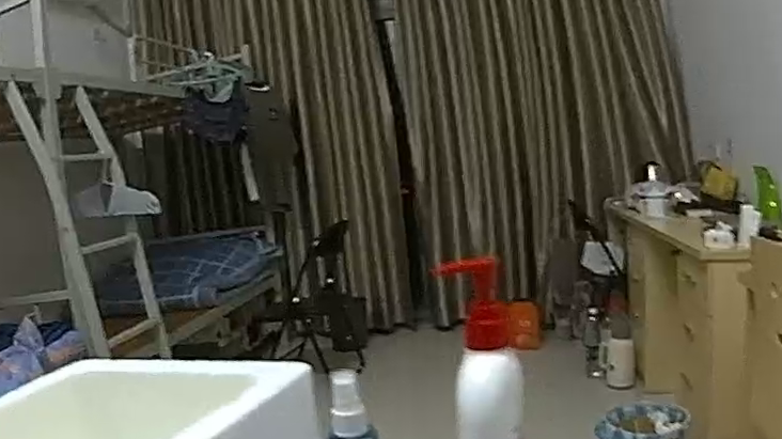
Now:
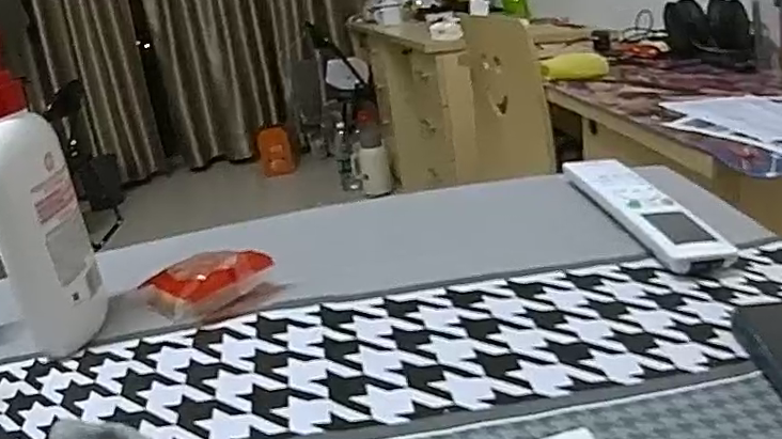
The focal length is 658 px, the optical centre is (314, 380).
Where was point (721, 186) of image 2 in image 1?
out of view
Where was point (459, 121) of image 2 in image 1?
[723, 333]
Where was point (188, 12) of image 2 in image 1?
[453, 168]
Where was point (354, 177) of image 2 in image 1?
[599, 366]
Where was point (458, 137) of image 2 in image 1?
[720, 350]
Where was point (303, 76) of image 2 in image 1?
[561, 255]
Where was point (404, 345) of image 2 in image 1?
out of view
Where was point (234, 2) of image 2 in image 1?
[498, 167]
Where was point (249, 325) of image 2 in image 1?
out of view
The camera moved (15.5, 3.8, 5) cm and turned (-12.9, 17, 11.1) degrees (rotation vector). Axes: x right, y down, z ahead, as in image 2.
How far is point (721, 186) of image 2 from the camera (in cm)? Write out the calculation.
In image 1: out of view, so can't triangulate
Estimated depth ≈ 52.2 cm
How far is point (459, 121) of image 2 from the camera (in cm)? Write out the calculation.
In image 1: (723, 333)
Lens distortion: too large to triangulate
Estimated depth ≈ 163.5 cm
